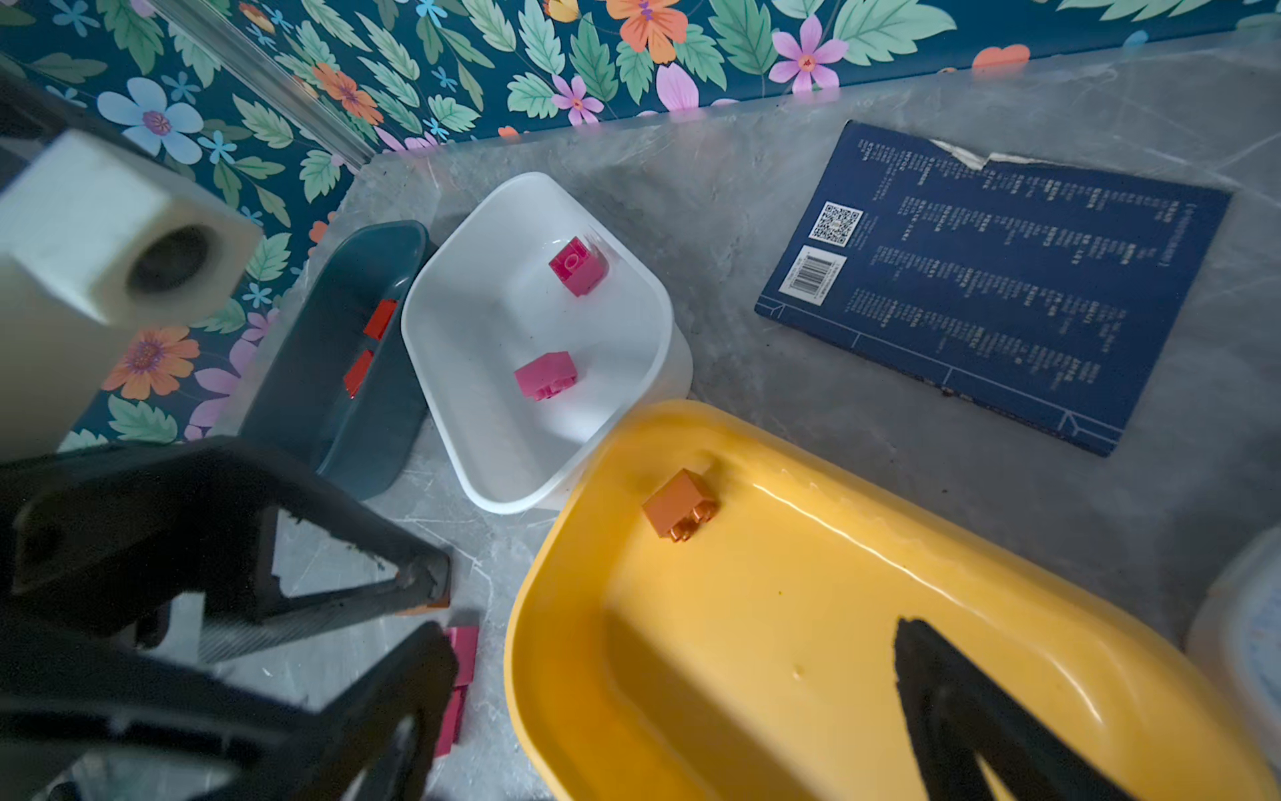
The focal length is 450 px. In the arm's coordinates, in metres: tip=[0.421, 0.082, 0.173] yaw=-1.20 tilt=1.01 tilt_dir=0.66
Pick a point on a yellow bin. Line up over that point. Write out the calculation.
Yellow bin: at (700, 665)
Where the gripper would land: (797, 648)
Offset right in the picture ≈ -0.050 m
Offset up in the picture ≈ -0.008 m
Picture right, in the arm's axes = (cos(yaw), sin(yaw)) = (cos(-1.20), sin(-1.20)) = (0.362, -0.932)
Picture up, in the arm's axes = (-sin(yaw), cos(yaw)) = (0.932, 0.362)
Move = offset right × picture right + offset up × picture up = -0.050 × (0.362, -0.932) + (-0.008) × (0.932, 0.362) = (-0.026, 0.044) m
Target = tip + move = (0.421, 0.082) + (-0.026, 0.044) = (0.395, 0.126) m
Length of the move = √((-0.026)² + 0.044²) = 0.051 m
Lined up already (within 0.02 m)? 0.051 ≥ 0.02, so no
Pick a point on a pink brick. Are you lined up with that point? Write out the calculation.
Pink brick: at (549, 374)
Where the gripper would land: (797, 648)
Offset right in the picture ≈ -0.147 m
Offset up in the picture ≈ 0.160 m
Picture right, in the arm's axes = (cos(yaw), sin(yaw)) = (cos(-1.20), sin(-1.20)) = (0.362, -0.932)
Picture up, in the arm's axes = (-sin(yaw), cos(yaw)) = (0.932, 0.362)
Move = offset right × picture right + offset up × picture up = -0.147 × (0.362, -0.932) + 0.160 × (0.932, 0.362) = (0.096, 0.195) m
Target = tip + move = (0.421, 0.082) + (0.096, 0.195) = (0.517, 0.277) m
Length of the move = √(0.096² + 0.195²) = 0.217 m
Lined up (within 0.02 m)? 0.217 ≥ 0.02, so no
